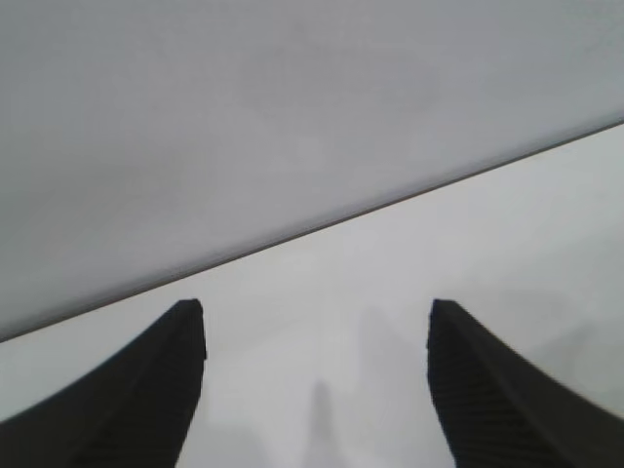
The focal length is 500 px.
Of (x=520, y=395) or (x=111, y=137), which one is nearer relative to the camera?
(x=520, y=395)

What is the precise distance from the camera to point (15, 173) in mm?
278

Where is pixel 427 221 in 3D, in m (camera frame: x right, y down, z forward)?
(0.091, 0.001, 0.420)

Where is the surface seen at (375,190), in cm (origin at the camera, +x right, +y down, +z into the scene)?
(5.0, -2.6, 43.7)

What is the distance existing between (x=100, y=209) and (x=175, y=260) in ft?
0.291

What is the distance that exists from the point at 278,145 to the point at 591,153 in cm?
30.3

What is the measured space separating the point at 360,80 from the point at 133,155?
0.147 m

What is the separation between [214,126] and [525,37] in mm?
223

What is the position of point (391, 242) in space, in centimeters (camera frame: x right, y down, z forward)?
(5.9, 1.7, 40.6)

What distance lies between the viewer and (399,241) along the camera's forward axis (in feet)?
1.333

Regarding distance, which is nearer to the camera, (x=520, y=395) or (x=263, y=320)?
(x=520, y=395)

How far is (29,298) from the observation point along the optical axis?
36.6 centimetres

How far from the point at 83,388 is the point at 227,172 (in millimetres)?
270

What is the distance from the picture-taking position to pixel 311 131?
13.52 inches

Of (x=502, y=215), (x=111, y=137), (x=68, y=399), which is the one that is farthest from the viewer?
(x=502, y=215)

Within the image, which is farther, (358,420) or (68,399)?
(358,420)

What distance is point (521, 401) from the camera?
78mm

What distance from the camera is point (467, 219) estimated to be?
0.422 m

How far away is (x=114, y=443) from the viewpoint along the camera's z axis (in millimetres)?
72

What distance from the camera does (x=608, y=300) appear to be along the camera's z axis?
363 mm

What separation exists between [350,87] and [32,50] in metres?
0.177

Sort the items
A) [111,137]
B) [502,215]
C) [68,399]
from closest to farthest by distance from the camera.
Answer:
1. [68,399]
2. [111,137]
3. [502,215]

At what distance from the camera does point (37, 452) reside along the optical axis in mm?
62
